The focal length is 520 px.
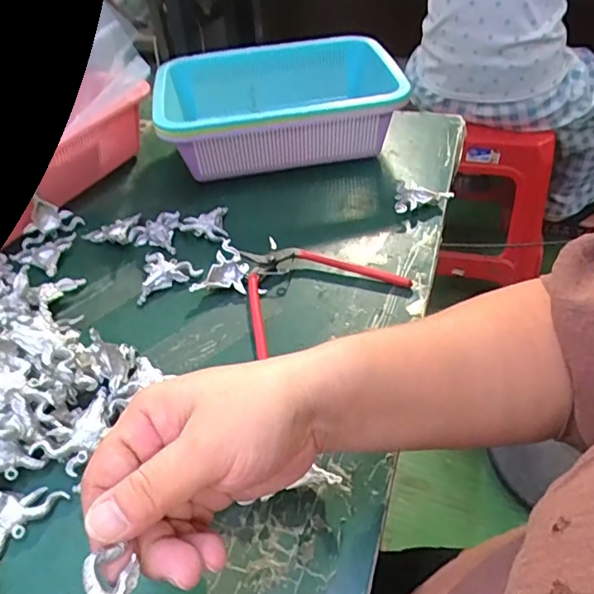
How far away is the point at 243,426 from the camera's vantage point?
0.212m

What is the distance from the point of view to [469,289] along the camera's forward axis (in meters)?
1.304

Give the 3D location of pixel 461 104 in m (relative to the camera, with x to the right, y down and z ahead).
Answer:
(0.346, -0.405, 1.098)

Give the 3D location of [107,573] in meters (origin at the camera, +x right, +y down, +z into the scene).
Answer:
(-0.074, 0.108, 0.204)

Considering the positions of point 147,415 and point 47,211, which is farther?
point 47,211

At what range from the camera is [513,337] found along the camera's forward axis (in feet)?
0.946

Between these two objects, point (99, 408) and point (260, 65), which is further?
point (260, 65)

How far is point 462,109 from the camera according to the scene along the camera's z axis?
1.110 metres

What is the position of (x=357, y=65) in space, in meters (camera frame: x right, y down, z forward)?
(0.071, -0.269, 0.607)

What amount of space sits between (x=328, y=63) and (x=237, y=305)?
345mm

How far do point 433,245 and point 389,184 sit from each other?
0.103m

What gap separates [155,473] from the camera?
0.669 feet

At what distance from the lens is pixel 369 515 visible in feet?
0.993

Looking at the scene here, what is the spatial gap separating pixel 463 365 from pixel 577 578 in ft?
0.410

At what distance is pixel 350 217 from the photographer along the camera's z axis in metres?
0.518

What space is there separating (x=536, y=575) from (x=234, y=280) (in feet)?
1.060

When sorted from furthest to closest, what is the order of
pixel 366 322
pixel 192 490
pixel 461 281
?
pixel 461 281, pixel 366 322, pixel 192 490

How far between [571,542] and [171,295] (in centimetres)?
35.6

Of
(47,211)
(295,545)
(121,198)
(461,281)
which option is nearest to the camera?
(295,545)

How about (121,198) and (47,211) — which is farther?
(121,198)

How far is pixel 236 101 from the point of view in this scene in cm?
64.9

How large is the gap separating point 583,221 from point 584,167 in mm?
222

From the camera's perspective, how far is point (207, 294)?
0.450 meters
